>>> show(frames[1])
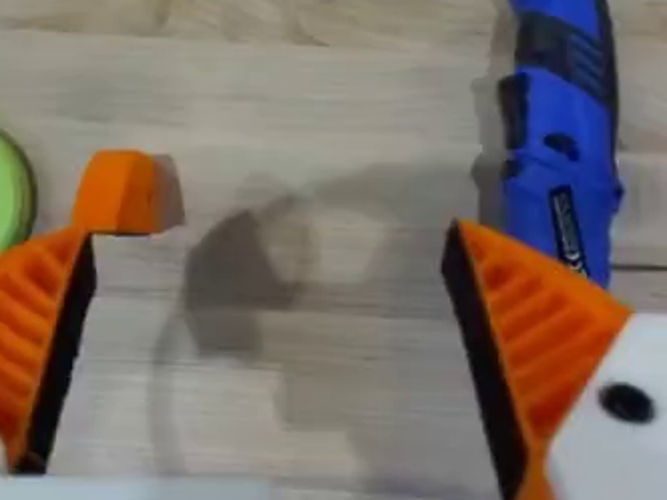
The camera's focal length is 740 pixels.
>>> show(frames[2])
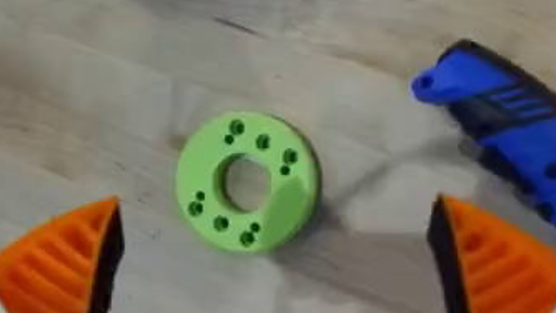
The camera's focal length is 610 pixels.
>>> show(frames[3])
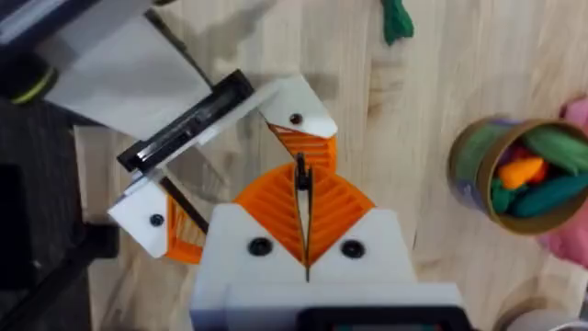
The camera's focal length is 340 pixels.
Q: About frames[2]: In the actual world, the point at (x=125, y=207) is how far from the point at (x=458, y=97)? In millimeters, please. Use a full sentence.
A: The Euclidean distance from the point at (x=125, y=207) to the point at (x=458, y=97) measures 227 millimetres.
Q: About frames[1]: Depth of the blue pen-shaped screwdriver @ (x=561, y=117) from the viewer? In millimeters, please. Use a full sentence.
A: Seen from the camera, the blue pen-shaped screwdriver @ (x=561, y=117) lies at a depth of 346 millimetres.
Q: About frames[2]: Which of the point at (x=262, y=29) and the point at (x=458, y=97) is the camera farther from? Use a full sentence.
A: Between the point at (x=262, y=29) and the point at (x=458, y=97), the more distant from the lens is the point at (x=262, y=29).
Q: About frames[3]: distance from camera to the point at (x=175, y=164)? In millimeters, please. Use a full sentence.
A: From where the picture was taken, the point at (x=175, y=164) is about 424 millimetres away.
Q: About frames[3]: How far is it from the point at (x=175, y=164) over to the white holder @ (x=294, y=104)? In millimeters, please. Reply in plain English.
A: Straight-line distance, the point at (x=175, y=164) to the white holder @ (x=294, y=104): 241 millimetres.
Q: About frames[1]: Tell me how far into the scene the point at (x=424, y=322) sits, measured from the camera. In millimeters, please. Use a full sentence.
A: The camera sees the point at (x=424, y=322) at a depth of 382 millimetres.
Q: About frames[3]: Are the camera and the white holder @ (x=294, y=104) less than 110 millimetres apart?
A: no
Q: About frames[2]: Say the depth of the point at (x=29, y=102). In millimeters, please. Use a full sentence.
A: The z-distance from the camera to the point at (x=29, y=102) is 431 millimetres.
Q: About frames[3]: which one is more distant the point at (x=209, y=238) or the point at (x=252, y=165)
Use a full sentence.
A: Between the point at (x=209, y=238) and the point at (x=252, y=165), the object deeper in the scene is the point at (x=252, y=165).
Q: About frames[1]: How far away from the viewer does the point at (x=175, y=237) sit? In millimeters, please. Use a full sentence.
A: From the lens, the point at (x=175, y=237) is about 374 millimetres away.
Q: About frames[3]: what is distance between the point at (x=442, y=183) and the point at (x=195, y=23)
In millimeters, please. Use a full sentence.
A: The straight-line distance between the point at (x=442, y=183) and the point at (x=195, y=23) is 388 millimetres.
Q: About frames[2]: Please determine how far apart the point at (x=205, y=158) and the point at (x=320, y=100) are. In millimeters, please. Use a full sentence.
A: A straight line from the point at (x=205, y=158) to the point at (x=320, y=100) would be 81 millimetres long.
